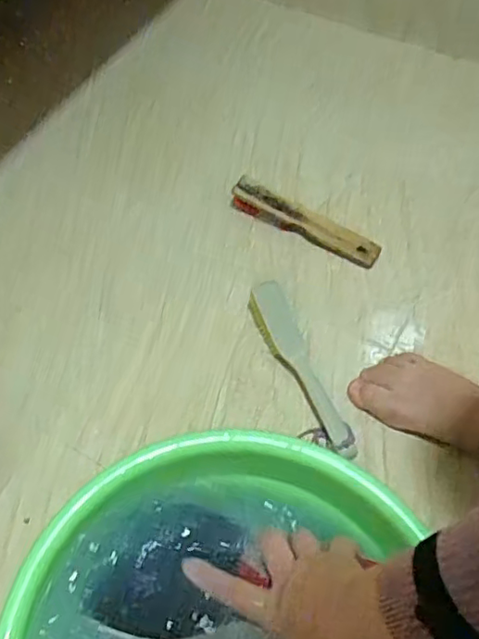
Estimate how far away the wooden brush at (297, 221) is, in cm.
81.5
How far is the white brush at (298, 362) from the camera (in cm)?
69.8
